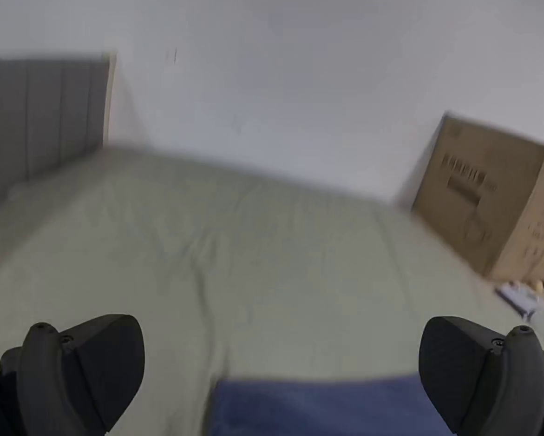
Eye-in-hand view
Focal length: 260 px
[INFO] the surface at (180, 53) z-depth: 874 mm
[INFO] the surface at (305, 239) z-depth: 701 mm
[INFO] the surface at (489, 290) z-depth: 658 mm
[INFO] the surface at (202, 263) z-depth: 514 mm
